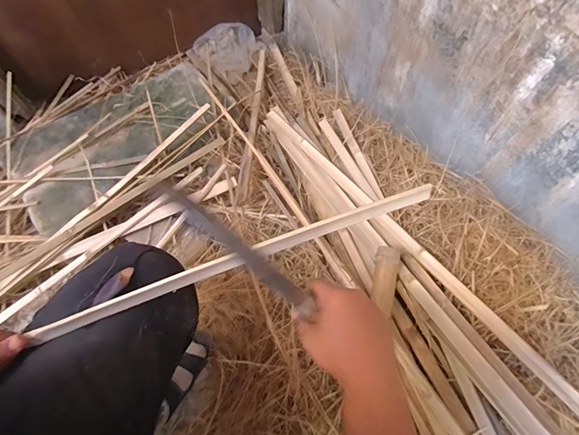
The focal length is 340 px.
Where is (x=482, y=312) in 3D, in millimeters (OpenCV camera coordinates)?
(350, 172, 618)

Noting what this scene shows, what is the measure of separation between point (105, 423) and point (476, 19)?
2.588 ft

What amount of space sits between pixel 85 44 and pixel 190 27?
34.0 centimetres

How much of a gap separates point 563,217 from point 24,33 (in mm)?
1402

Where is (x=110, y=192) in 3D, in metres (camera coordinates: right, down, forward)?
(-0.435, -0.061, 0.828)

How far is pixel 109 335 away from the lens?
41.4 cm

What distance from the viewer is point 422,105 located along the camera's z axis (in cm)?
75.2

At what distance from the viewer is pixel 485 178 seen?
66.4 centimetres

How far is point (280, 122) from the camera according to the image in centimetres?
92.6

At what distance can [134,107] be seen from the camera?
0.952 metres

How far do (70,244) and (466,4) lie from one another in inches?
37.06

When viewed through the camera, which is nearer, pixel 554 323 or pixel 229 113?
pixel 554 323

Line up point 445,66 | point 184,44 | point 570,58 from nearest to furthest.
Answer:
point 570,58 → point 445,66 → point 184,44

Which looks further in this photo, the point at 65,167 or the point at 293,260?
the point at 65,167

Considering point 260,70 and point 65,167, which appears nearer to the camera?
point 65,167

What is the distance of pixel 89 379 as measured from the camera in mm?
410

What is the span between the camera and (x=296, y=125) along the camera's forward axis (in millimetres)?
947

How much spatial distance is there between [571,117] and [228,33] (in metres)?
1.048

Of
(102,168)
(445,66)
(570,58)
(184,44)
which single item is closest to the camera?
(570,58)

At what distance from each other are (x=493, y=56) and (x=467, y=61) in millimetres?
52

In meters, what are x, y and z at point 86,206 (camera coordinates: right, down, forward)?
(-0.493, -0.026, 0.826)

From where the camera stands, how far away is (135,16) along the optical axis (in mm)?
1081

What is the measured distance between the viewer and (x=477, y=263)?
2.124ft
